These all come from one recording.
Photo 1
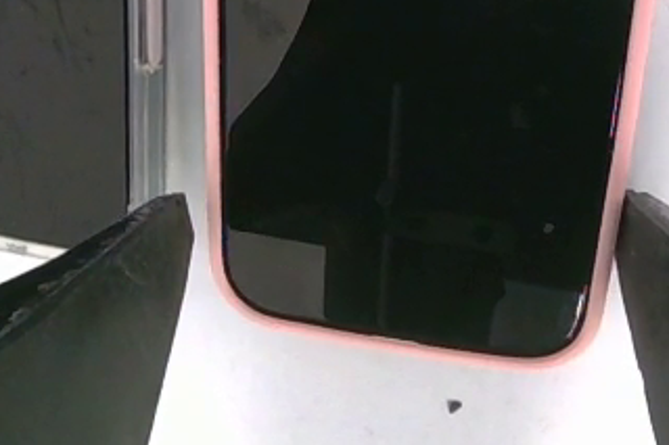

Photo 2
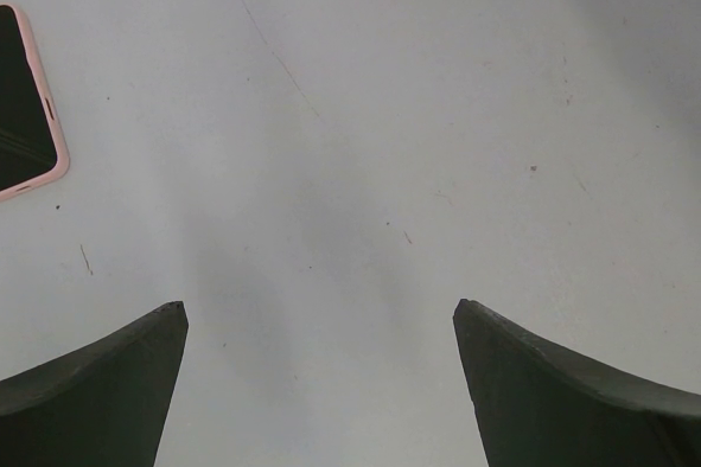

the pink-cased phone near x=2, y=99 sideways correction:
left: 24.9 cm
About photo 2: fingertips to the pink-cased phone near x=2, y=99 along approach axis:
23.7 cm
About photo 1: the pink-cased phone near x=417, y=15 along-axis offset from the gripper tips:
1.4 cm
